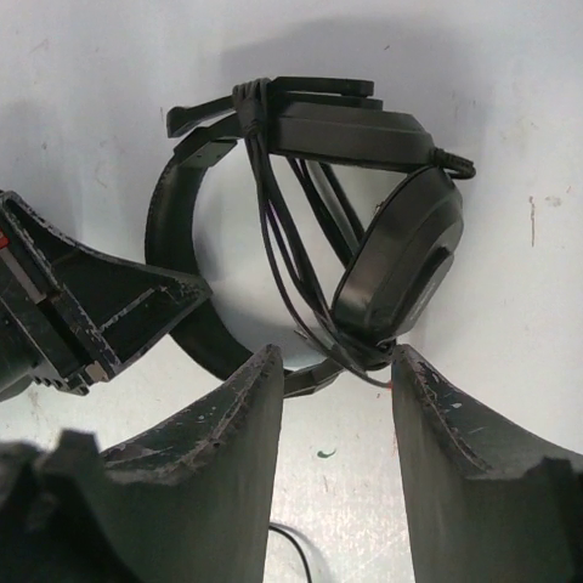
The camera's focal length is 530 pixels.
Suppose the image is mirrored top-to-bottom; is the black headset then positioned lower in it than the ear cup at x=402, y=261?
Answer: yes
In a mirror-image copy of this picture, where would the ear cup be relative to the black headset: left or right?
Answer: left
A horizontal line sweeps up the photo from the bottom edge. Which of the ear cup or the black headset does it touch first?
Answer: the ear cup
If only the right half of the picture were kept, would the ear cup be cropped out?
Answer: no
